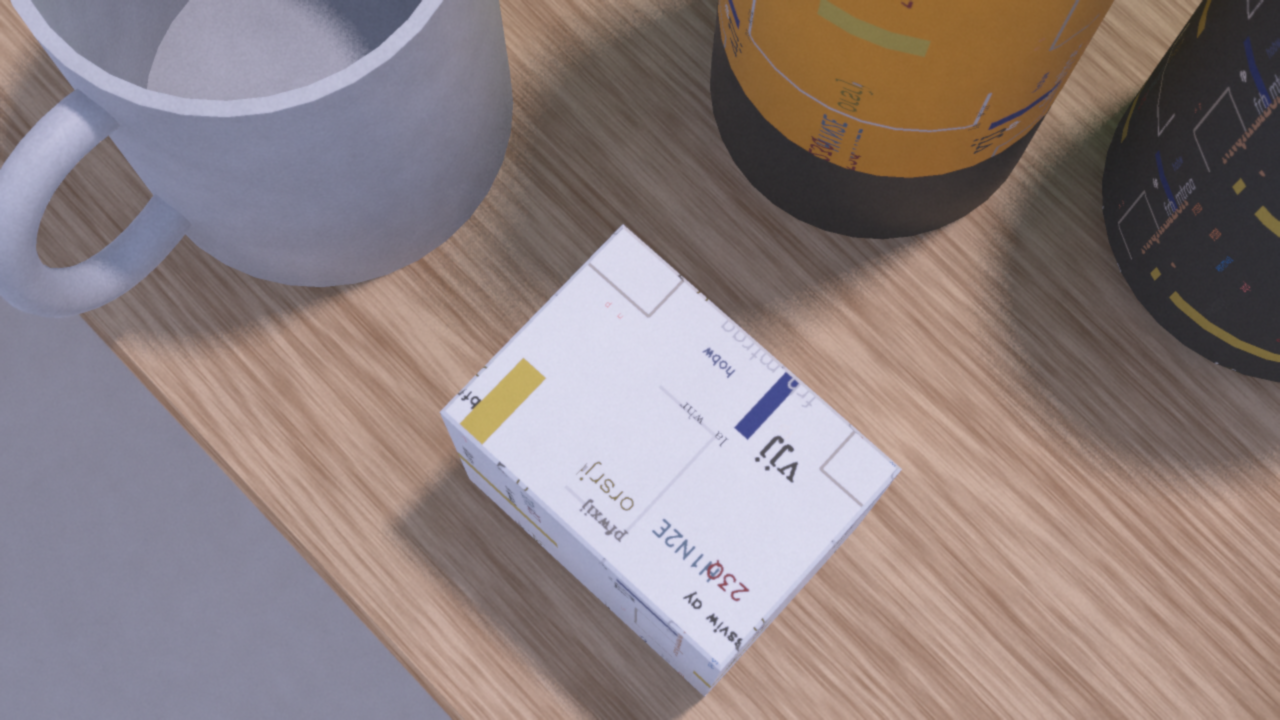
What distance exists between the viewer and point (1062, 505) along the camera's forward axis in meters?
0.389

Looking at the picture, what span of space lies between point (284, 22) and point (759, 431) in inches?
6.44

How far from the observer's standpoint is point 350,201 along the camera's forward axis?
0.354 m

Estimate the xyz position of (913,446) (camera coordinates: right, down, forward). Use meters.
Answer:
(0.060, 0.019, 0.392)

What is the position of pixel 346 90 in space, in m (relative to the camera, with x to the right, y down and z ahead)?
(-0.051, -0.047, 0.308)

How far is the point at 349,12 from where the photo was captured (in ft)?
1.355

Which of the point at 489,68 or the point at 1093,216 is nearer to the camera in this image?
the point at 489,68

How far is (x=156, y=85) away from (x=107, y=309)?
53mm

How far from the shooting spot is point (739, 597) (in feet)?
1.041

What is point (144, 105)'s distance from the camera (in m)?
0.305

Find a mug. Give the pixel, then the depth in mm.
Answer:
(269,162), 326 mm

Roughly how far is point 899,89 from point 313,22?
0.154 metres

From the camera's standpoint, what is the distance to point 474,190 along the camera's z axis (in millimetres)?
395

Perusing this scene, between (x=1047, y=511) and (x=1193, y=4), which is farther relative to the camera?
(x=1193, y=4)

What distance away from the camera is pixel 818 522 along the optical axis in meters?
0.321

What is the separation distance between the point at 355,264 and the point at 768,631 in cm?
12.0

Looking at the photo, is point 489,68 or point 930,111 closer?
point 930,111

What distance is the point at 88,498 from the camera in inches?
51.90
